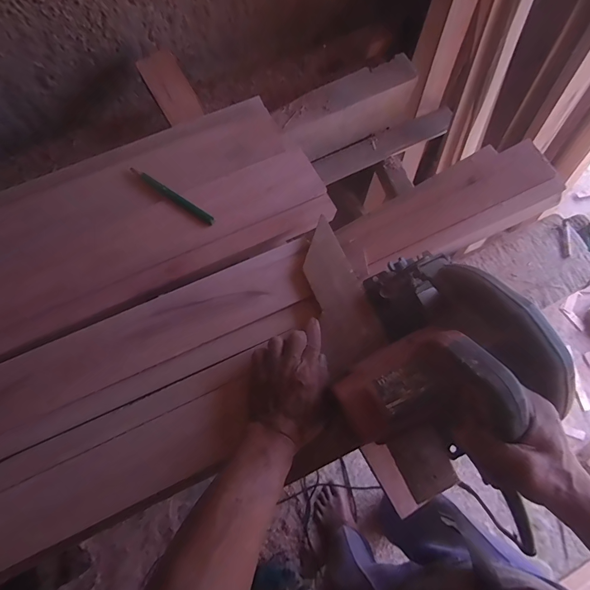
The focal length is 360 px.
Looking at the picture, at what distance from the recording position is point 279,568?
1.08 meters

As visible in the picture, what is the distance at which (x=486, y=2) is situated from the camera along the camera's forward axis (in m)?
0.64

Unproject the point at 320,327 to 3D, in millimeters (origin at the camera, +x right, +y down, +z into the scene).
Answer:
(32, 42, 469)

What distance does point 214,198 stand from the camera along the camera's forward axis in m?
0.51

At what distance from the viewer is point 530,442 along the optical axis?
1.036 feet

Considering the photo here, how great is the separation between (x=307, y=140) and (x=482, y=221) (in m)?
0.35

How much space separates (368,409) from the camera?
1.291 ft

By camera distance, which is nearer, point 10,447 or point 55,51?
point 10,447

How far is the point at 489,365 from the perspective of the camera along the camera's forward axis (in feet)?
1.06

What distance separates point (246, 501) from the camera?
31.3 cm

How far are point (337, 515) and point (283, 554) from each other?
197mm

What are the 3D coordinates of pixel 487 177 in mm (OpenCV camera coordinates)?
(321, -195, 603)

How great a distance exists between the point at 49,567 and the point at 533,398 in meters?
1.33

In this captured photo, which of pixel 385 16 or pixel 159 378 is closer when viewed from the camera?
pixel 159 378

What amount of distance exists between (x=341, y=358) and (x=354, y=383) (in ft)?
0.18

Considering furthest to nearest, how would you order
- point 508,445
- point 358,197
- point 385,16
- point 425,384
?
point 358,197 → point 385,16 → point 425,384 → point 508,445

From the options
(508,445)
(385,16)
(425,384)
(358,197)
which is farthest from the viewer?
(358,197)

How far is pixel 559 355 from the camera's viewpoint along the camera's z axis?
0.34 meters

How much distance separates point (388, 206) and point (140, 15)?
543mm

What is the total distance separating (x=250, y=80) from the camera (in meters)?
0.74

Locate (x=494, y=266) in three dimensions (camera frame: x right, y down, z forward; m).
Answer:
(0.337, -0.049, 0.614)

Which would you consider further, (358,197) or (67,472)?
(358,197)

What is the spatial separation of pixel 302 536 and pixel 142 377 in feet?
3.03
